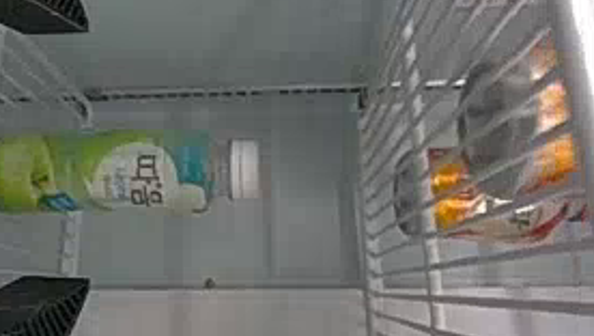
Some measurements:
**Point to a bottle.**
(102,175)

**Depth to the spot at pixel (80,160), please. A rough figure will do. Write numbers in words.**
Two hundred eighty-five millimetres

